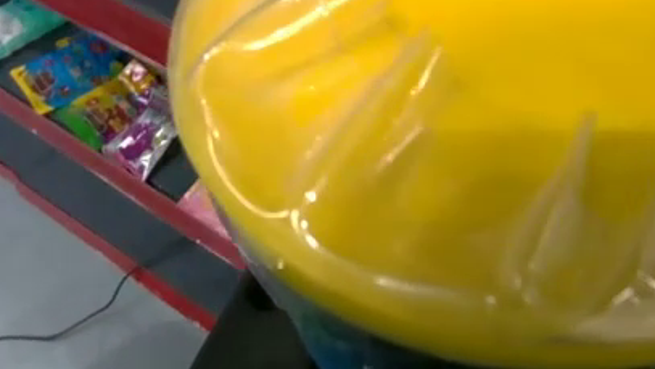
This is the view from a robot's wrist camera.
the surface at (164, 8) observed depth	462 millimeters
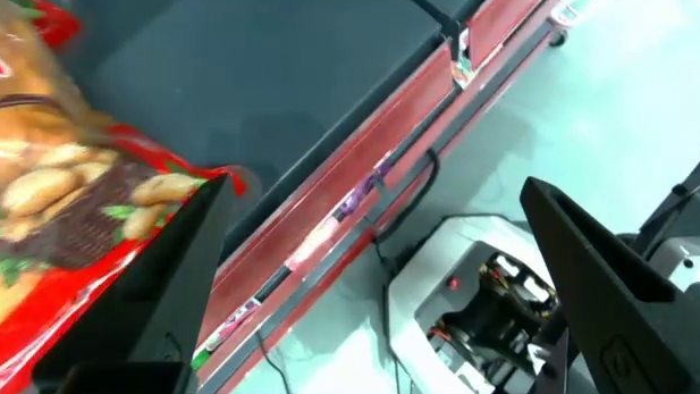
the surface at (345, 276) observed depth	1093 millimeters
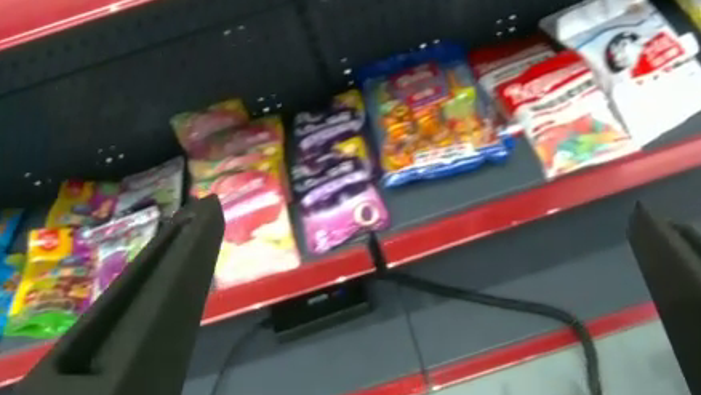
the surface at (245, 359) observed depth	1043 millimeters
